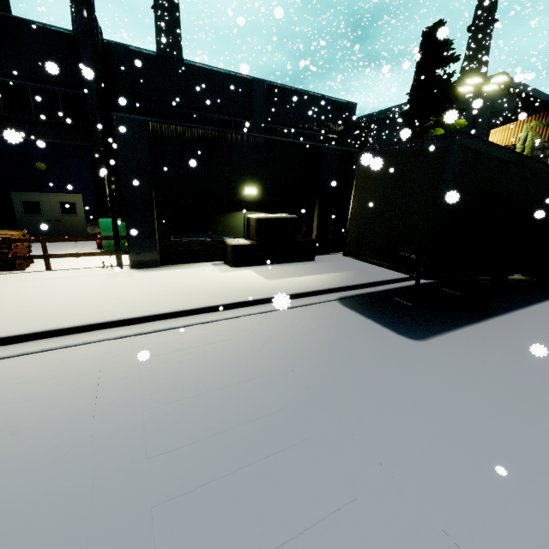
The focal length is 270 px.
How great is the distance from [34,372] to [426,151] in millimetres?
8308

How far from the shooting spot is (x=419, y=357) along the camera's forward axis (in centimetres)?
548

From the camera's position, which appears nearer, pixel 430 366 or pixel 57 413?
pixel 57 413

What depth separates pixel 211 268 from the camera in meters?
10.3

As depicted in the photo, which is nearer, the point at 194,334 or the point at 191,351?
the point at 191,351

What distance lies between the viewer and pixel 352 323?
684 centimetres

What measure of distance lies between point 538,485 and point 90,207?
63.2ft

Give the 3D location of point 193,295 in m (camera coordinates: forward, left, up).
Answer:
(7.59, 2.24, -0.58)

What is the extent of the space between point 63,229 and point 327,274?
1484 cm

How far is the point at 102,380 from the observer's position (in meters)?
4.46

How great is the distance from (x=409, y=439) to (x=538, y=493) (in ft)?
4.14

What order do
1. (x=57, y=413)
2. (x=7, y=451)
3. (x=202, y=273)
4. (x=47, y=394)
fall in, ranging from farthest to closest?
(x=202, y=273) → (x=47, y=394) → (x=57, y=413) → (x=7, y=451)

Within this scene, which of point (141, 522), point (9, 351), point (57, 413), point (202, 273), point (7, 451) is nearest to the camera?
point (141, 522)

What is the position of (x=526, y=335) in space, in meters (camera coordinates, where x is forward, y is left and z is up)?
(6.59, -6.04, -1.47)

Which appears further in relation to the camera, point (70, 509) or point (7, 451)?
point (7, 451)

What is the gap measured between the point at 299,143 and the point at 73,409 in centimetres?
1162

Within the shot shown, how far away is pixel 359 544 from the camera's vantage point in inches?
96.7

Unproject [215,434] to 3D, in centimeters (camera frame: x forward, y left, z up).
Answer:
(353, 76, -206)

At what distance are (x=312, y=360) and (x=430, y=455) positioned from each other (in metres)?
2.27

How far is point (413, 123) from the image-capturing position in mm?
19344

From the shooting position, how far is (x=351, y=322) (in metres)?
6.93

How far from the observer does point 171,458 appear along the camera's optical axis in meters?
3.19

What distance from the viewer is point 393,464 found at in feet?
10.6
